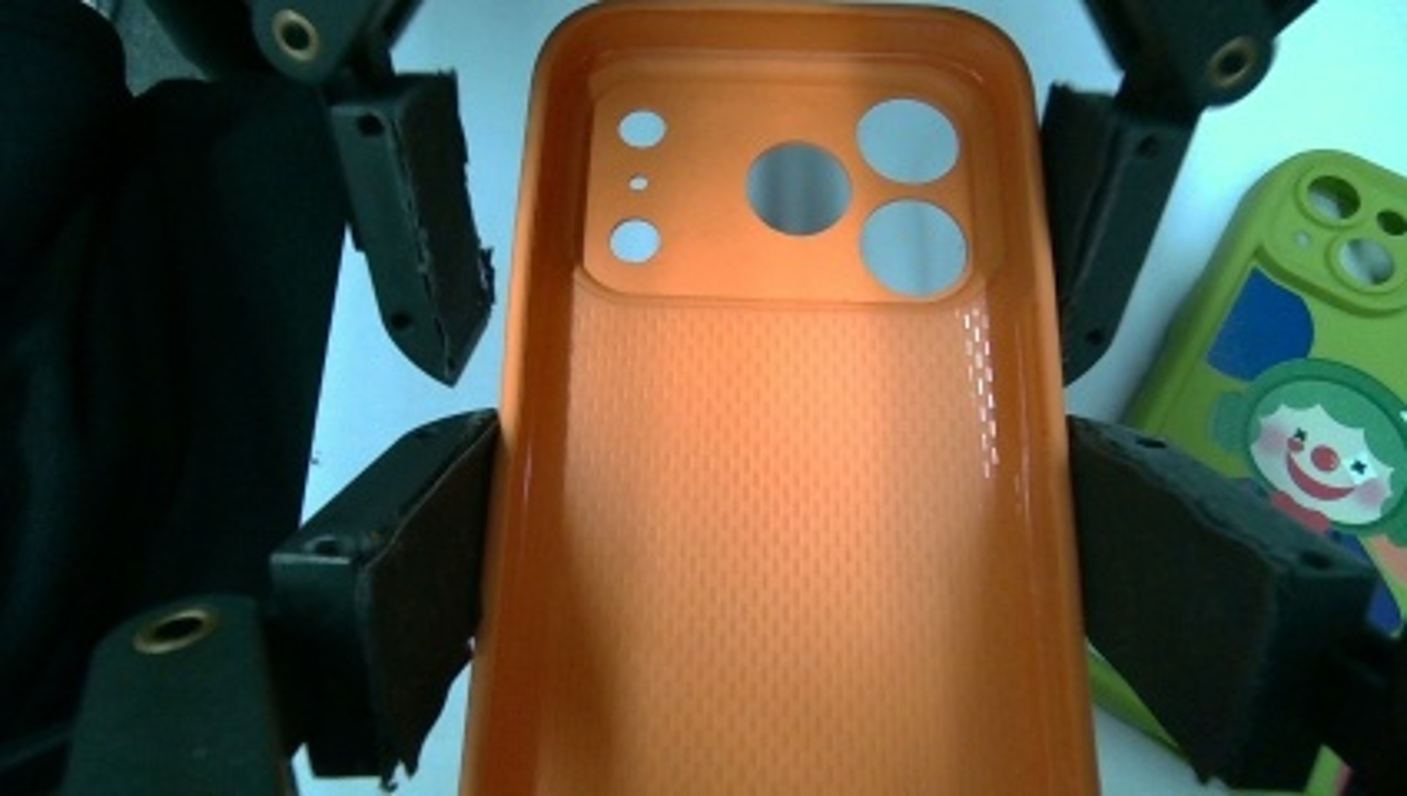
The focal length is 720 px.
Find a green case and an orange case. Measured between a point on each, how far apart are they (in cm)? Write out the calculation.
Green case: pixel (1272, 393), depth: about 16.3 cm
Orange case: pixel (784, 598), depth: about 8.8 cm
Gap across the image: about 12.3 cm
Depth gap = 16.3 - 8.8 = 7.5 cm
Straight-line distance = sqrt(gap across the image^2 + depth gap^2) = sqrt(12.3^2 + 7.5^2) = 14.4 cm
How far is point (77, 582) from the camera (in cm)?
21.8
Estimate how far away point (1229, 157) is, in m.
0.19
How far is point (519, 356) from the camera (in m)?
0.09
